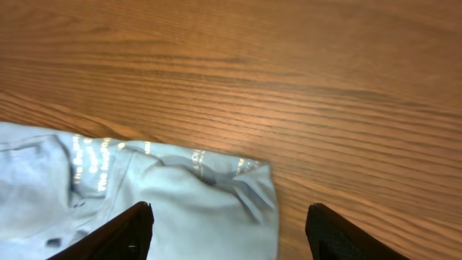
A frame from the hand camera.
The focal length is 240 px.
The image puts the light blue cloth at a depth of 279 millimeters.
